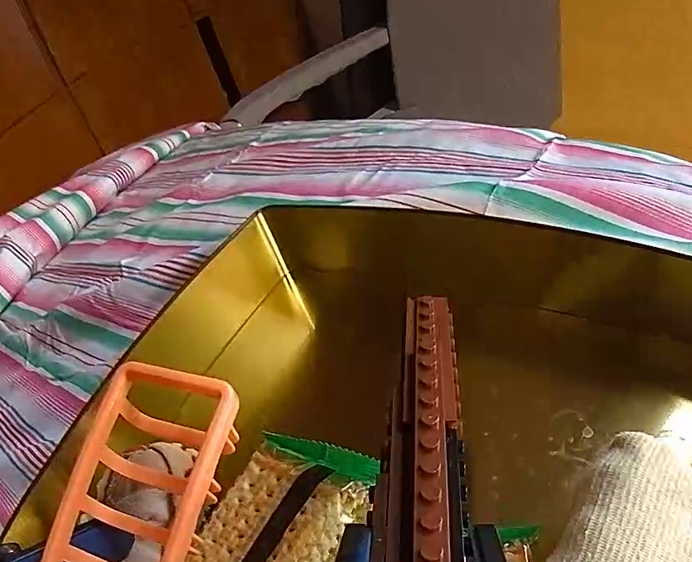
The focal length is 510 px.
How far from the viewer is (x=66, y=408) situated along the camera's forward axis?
318mm

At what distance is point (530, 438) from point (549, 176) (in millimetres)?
212

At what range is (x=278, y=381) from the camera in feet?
0.87

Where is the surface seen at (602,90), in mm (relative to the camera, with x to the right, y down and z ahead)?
(425, -361, 776)

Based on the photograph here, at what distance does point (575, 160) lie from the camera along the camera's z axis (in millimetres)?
349

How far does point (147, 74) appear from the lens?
1125 mm

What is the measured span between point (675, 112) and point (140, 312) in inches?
32.70

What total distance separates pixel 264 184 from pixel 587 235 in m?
0.33

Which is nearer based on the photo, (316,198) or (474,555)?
(474,555)

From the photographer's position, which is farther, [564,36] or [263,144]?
[564,36]

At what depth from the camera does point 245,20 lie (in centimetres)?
130.0

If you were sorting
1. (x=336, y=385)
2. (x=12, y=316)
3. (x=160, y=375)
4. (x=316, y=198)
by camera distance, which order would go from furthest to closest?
(x=12, y=316), (x=316, y=198), (x=336, y=385), (x=160, y=375)

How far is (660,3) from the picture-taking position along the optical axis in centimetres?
62.6

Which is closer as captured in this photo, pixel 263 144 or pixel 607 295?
pixel 607 295

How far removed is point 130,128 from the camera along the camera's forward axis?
1133 millimetres

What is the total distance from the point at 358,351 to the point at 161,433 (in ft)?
0.40

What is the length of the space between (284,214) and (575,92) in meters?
0.74

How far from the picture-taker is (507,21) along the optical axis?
2.731 ft

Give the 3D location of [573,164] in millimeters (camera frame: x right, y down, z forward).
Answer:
(162, -93, 345)

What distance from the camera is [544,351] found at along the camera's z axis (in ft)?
0.74

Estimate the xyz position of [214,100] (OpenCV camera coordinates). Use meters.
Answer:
(-0.360, -0.500, 1.297)

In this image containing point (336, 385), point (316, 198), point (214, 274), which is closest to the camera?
point (336, 385)

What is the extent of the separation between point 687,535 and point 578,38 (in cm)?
88.0
